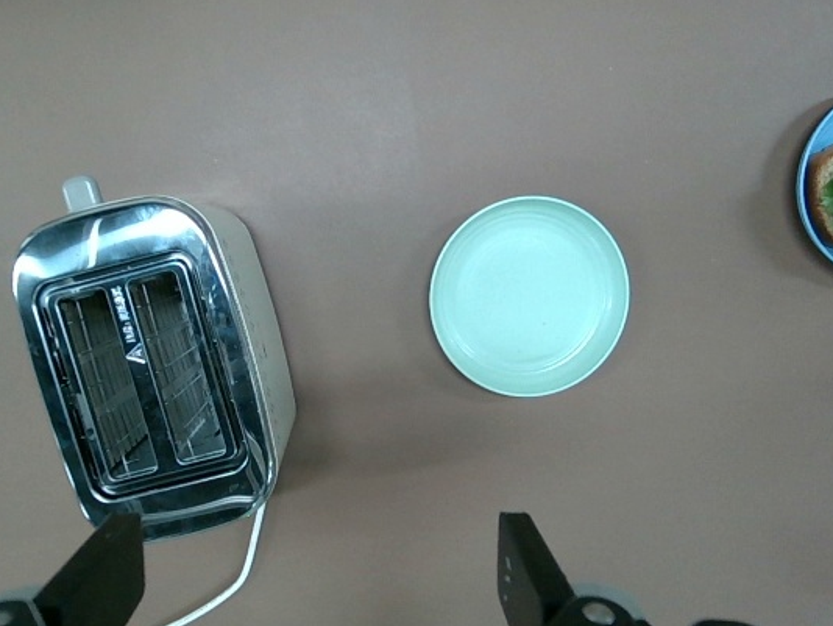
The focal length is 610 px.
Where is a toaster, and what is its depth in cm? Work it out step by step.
Location: (142, 294)
Edges: (117, 202), (204, 528)
Size in pixels = √((204 - 117)² + (528 - 202)²) = 337 px
Real size ≈ 24.3 cm
Distance = focal length · real size / size in pixels = 610 · 24.3 / 337 = 44.0 cm
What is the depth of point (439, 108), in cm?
59.4
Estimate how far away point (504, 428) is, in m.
0.630
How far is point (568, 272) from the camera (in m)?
0.607
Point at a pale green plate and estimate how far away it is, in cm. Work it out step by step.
Location: (531, 281)
Edges: (529, 197), (529, 395)
Size in pixels = 395 - 197 = 198 px
Real size ≈ 19.8 cm
Distance = focal length · real size / size in pixels = 610 · 19.8 / 198 = 61.0 cm
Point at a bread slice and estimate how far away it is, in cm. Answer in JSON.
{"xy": [829, 172], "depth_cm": 58.5}
